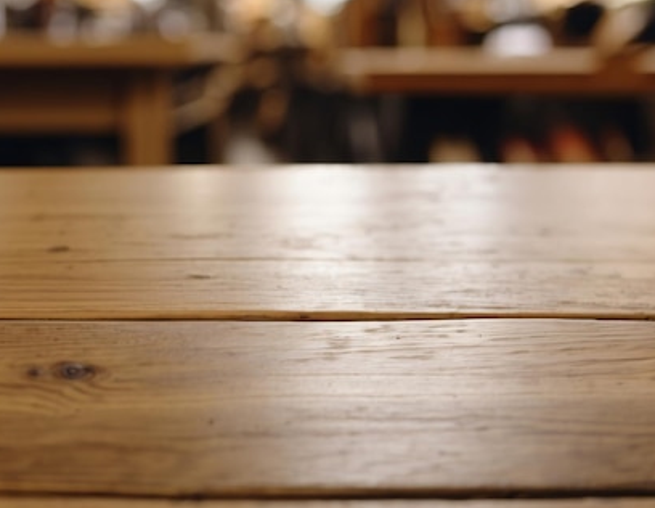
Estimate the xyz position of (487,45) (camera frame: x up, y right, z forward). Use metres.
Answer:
(0.79, 0.60, 3.70)

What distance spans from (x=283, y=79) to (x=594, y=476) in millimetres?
3062

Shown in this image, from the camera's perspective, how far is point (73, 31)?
3181 millimetres

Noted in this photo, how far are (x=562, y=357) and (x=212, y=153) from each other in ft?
9.86

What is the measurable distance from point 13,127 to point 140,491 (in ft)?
6.30

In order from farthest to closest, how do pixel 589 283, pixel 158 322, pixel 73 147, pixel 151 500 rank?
1. pixel 73 147
2. pixel 589 283
3. pixel 158 322
4. pixel 151 500

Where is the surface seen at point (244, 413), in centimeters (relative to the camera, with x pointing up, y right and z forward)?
(-8, -4, 49)

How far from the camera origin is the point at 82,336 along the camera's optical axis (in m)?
0.57

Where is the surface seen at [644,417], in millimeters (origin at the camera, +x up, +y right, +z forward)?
(-81, 157, 499)

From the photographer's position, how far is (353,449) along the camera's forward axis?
0.46m

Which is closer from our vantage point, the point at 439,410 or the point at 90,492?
the point at 90,492

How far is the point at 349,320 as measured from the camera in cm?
61

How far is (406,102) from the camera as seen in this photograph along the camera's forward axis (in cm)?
292

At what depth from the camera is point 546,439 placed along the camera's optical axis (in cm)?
47

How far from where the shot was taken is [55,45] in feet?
6.72

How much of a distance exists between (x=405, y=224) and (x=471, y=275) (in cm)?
20

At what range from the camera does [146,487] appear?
0.42m

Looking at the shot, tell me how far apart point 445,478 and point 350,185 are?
0.72 meters

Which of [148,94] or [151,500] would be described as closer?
[151,500]

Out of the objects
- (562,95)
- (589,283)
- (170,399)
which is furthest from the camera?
(562,95)

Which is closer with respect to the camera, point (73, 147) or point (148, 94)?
point (148, 94)

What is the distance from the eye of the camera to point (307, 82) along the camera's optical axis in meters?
3.37

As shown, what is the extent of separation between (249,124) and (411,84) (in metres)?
2.04
